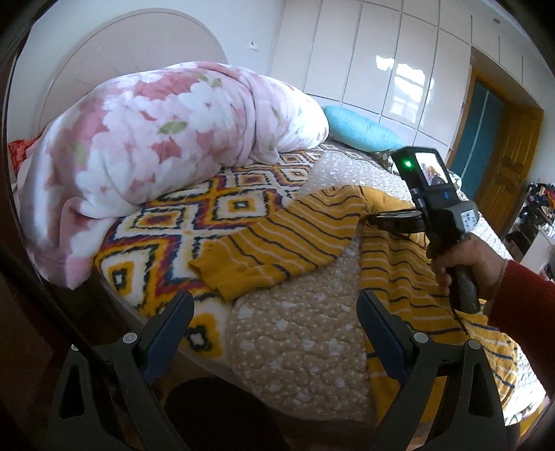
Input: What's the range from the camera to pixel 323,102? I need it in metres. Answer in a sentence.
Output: Pixel 323,102 appears at a camera distance of 1.907 m.
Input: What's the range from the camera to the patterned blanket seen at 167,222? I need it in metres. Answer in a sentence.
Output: The patterned blanket seen at 167,222 appears at a camera distance of 0.306 m.
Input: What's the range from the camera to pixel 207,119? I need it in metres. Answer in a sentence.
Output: Pixel 207,119 appears at a camera distance of 0.345 m.
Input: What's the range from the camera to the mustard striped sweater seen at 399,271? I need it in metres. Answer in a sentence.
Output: The mustard striped sweater seen at 399,271 appears at a camera distance of 0.277 m.
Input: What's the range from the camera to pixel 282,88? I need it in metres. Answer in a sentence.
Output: Pixel 282,88 appears at a camera distance of 0.485 m.
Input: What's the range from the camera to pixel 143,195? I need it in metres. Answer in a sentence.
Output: Pixel 143,195 appears at a camera distance of 0.301 m.
